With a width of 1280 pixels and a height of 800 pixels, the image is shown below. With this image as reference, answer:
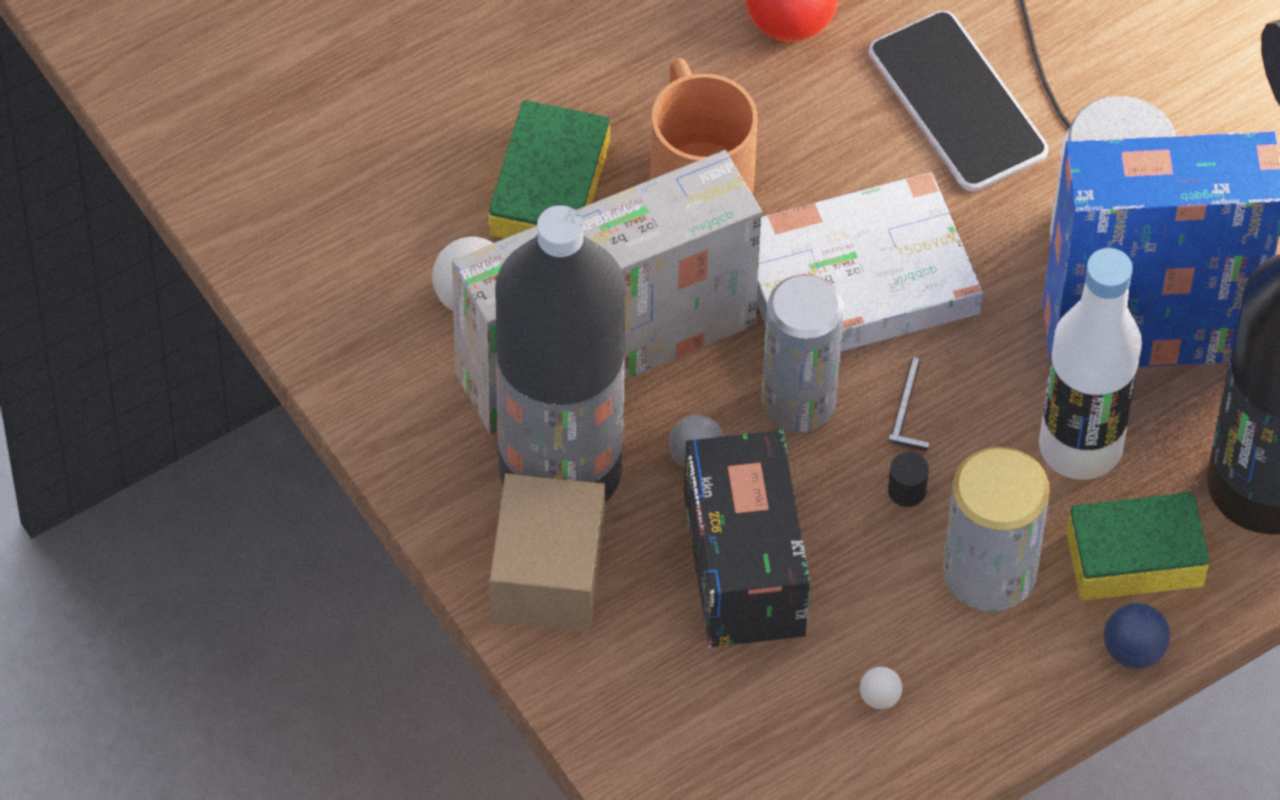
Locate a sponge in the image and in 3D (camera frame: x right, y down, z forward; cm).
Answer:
(1137, 546), at (34.6, 10.2, 368.6)

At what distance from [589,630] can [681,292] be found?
250mm

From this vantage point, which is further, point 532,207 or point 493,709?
point 493,709

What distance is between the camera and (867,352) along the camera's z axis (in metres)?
3.810

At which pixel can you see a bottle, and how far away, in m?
(561, 356), 3.549 m

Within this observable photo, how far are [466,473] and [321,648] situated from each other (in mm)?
1025

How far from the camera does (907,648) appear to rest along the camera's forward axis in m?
3.684

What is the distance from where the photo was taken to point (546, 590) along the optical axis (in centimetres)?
364.2

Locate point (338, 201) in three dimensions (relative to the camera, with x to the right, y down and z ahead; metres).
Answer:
(-0.220, -0.145, 3.872)

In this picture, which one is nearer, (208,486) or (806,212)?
(806,212)

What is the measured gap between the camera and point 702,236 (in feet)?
12.085

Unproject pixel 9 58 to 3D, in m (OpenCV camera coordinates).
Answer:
(-0.501, -0.271, 4.209)

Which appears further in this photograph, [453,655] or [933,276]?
[453,655]

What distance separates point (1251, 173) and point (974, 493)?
0.295 meters

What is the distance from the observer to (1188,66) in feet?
12.944

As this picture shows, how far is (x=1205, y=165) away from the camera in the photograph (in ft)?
11.967

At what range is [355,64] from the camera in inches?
154.98

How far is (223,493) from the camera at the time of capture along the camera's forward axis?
4833mm

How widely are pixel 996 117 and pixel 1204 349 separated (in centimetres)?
25.2
